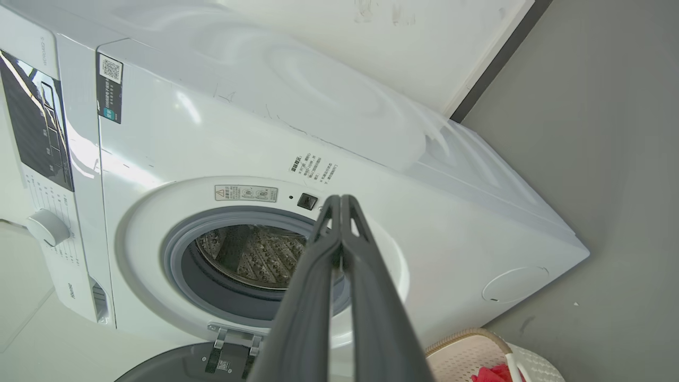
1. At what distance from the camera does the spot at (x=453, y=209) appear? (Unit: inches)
approximately 13.5 inches
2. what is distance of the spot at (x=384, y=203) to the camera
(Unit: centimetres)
approximately 33.4 centimetres
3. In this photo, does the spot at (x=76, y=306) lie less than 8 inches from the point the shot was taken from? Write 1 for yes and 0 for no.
0
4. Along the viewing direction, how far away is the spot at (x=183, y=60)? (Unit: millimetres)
approximately 277 millimetres
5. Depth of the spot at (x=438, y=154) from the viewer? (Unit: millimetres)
approximately 454 millimetres
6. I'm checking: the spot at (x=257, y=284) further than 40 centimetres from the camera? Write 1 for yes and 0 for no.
1
